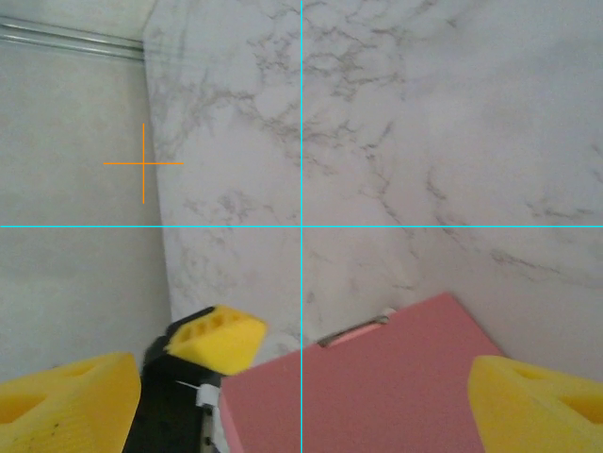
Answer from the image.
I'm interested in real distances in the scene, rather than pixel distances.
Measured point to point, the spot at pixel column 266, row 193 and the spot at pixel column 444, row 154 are 0.197 m apart.
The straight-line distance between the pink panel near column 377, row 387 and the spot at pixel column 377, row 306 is 0.110 m.
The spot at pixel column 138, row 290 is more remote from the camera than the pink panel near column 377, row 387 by 0.594 m.
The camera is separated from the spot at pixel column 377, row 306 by 0.252 m.
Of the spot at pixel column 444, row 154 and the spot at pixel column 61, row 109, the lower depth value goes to the spot at pixel column 444, row 154.
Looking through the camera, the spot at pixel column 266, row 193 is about 0.362 m away.
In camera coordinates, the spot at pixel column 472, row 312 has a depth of 0.195 m.
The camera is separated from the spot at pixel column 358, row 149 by 0.253 m.
